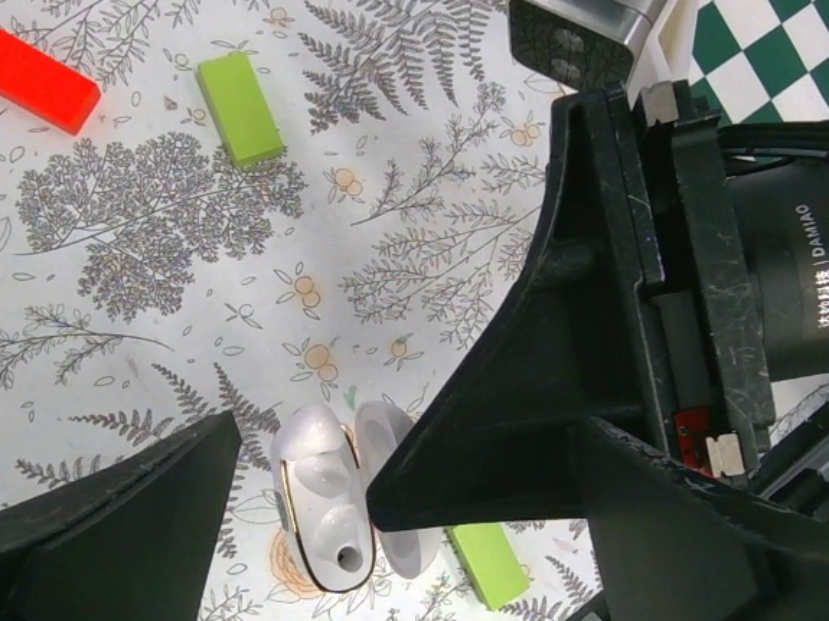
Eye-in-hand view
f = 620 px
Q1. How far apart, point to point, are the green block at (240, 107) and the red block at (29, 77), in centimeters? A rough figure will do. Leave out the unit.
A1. 9

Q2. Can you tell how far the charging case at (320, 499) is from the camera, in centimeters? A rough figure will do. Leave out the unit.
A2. 18

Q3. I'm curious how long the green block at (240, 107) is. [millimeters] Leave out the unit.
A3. 53

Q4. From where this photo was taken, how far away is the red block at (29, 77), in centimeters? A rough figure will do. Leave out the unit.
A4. 28

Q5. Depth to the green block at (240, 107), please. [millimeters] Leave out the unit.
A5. 300

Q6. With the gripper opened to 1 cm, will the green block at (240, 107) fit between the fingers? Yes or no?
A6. No.

